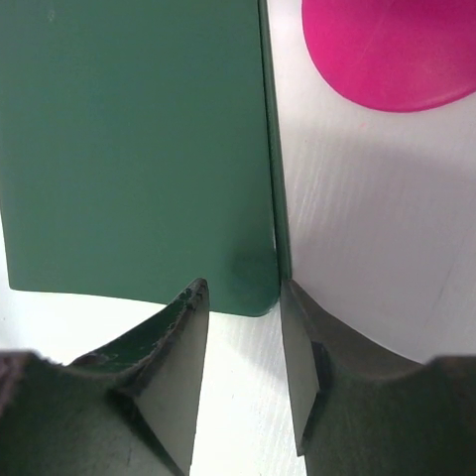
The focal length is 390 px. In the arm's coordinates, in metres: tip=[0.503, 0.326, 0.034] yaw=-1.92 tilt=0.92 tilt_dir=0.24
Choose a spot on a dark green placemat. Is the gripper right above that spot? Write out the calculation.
Dark green placemat: at (126, 109)
Spot straight below the gripper: (256, 282)
Offset right in the picture ≈ -0.073 m
Offset up in the picture ≈ 0.074 m
Picture right, in the arm's axes = (cos(yaw), sin(yaw)) = (cos(-1.92), sin(-1.92)) = (-0.342, -0.940)
Picture up, in the arm's axes = (-sin(yaw), cos(yaw)) = (0.940, -0.342)
Move = offset right × picture right + offset up × picture up = -0.073 × (-0.342, -0.940) + 0.074 × (0.940, -0.342) = (0.095, 0.043) m
Goal = tip + move = (0.503, 0.326) + (0.095, 0.043) = (0.598, 0.369) m
Length of the move = √(0.095² + 0.043²) = 0.104 m
Lined up (within 0.02 m)? 0.104 ≥ 0.02, so no
